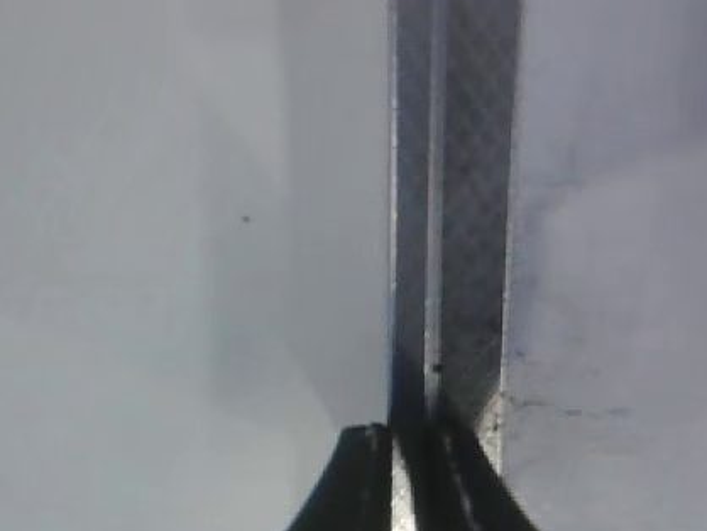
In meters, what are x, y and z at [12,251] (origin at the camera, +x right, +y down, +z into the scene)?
(-0.050, -0.002, 0.125)

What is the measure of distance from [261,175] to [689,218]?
0.059 metres

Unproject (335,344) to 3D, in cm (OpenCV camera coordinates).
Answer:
(-0.3, 1.1, 12.0)

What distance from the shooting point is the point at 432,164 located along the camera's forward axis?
0.353ft

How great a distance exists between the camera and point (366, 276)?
0.116 m

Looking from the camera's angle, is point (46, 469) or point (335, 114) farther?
point (46, 469)

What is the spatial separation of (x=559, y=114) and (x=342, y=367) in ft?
0.153

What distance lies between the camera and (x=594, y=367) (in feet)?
0.392

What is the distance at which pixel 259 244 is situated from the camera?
0.383ft

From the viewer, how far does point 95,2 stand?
0.374ft

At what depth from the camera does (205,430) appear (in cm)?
12.7

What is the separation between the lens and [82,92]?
118 millimetres

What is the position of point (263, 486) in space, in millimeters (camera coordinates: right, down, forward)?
(-14, 34, 128)

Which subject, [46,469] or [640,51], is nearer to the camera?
[640,51]

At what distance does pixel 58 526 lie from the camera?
13.7cm

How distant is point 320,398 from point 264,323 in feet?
0.046

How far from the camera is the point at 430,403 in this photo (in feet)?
0.375

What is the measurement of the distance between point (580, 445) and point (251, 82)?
2.79 inches

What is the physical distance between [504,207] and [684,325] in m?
0.033
